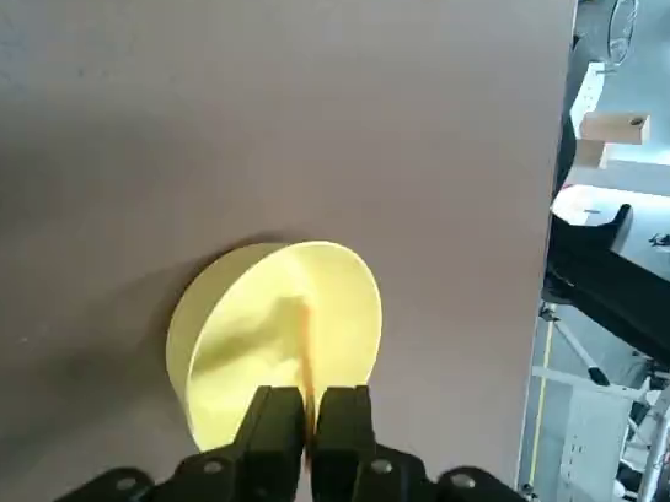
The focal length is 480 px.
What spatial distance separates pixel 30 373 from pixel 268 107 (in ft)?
0.519

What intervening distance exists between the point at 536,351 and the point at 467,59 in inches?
98.29

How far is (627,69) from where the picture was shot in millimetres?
2425

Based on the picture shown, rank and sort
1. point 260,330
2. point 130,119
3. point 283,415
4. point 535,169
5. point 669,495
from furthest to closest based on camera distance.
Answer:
point 669,495
point 535,169
point 260,330
point 130,119
point 283,415

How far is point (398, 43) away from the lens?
11.51 inches

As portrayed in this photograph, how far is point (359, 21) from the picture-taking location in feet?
0.876

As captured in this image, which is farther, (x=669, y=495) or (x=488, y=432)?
(x=669, y=495)

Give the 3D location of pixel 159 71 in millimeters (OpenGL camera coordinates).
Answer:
(-73, 74, -200)

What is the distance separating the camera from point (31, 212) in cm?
17.9

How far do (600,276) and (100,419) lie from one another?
2.802ft

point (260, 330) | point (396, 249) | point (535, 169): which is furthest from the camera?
point (535, 169)

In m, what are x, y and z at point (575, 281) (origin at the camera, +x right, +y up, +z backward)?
(0.448, -0.057, -0.869)

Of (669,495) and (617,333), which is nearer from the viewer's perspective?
(617,333)

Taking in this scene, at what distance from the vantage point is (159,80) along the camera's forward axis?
20.0 centimetres

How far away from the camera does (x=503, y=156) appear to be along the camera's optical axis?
1.346ft

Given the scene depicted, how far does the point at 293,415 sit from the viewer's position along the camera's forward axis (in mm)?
126

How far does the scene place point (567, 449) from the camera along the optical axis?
2.330 metres

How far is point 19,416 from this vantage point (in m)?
0.191

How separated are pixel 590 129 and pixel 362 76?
1992 millimetres

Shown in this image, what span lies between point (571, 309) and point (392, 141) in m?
2.673

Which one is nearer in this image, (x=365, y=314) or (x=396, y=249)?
(x=365, y=314)

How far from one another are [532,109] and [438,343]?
0.745ft

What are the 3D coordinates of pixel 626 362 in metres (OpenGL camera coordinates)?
(2.205, -0.848, -3.502)
